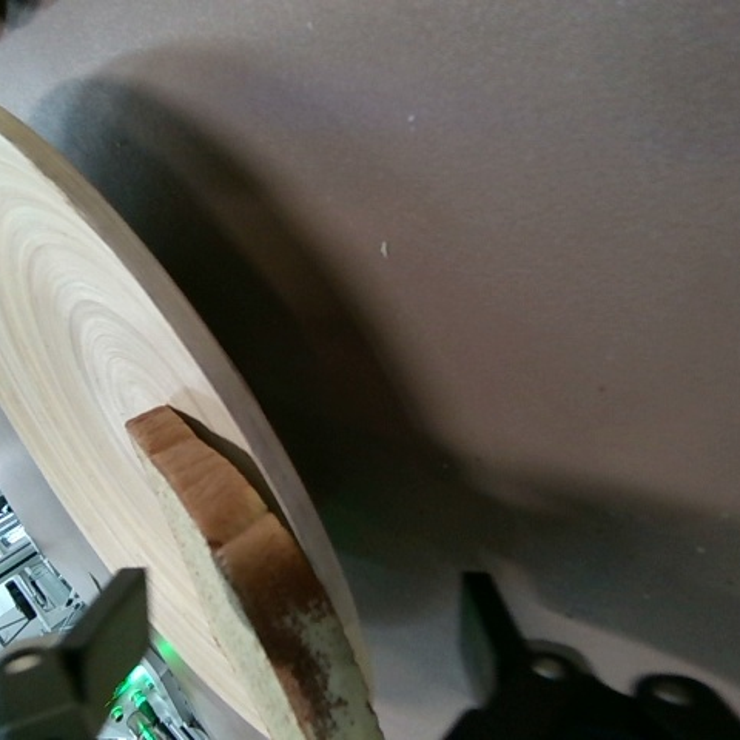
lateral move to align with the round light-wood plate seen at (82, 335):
left 11 cm
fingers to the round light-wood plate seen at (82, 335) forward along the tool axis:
12 cm
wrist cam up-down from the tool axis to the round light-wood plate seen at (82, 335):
up 6 cm
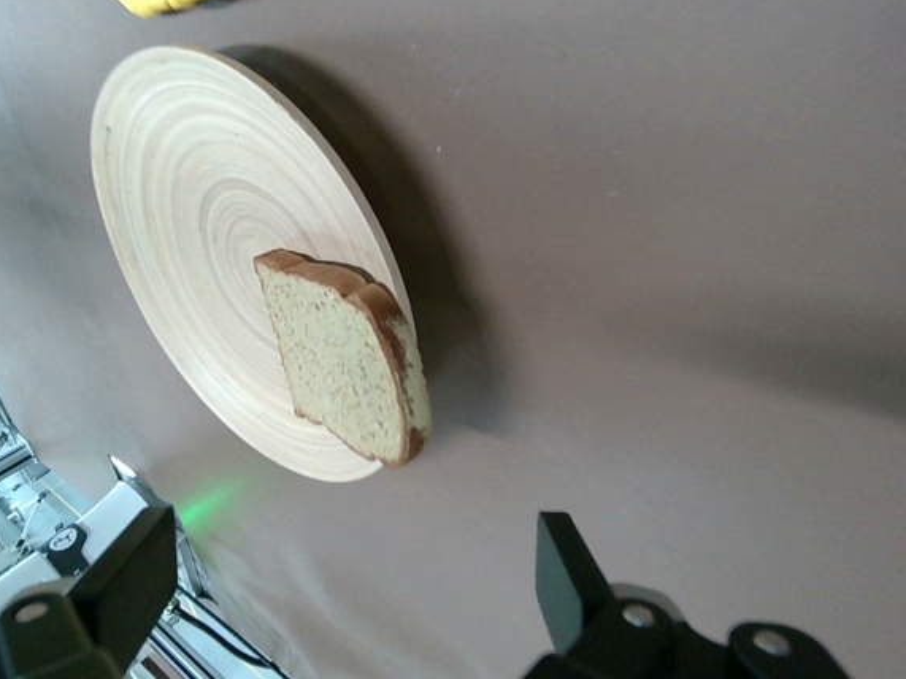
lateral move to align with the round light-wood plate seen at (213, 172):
left 11 cm
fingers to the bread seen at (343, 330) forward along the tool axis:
15 cm
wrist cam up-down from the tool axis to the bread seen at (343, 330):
up 3 cm
